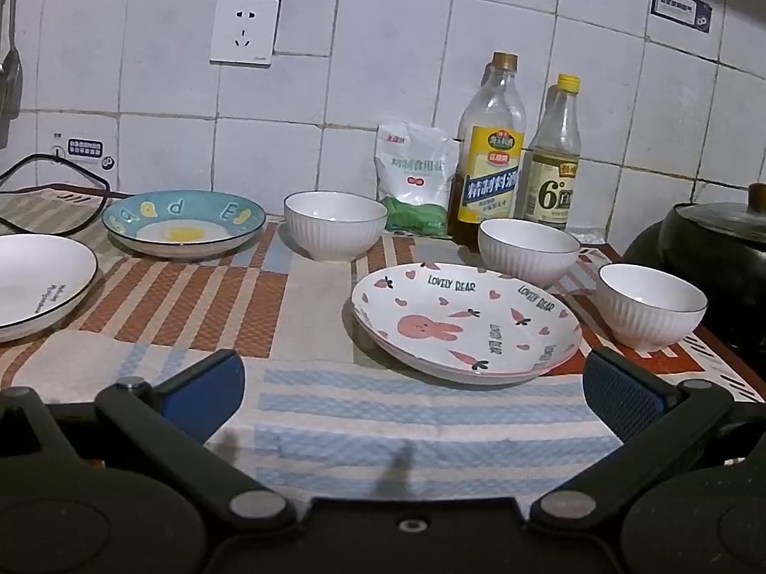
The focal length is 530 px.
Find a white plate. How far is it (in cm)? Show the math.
Location: (460, 324)
Opposite edges: (352, 305), (578, 344)
Apparent span = sqrt((578 - 352)^2 + (344 - 305)^2) = 229 px
Physical span ≈ 19.2 cm
Depth = focal length * physical span / apparent span = 530 * 19.2 / 229 = 44.4 cm
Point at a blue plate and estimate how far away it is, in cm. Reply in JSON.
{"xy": [170, 225], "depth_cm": 60.0}
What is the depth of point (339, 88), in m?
0.685
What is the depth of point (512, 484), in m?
0.331
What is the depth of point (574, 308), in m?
0.554
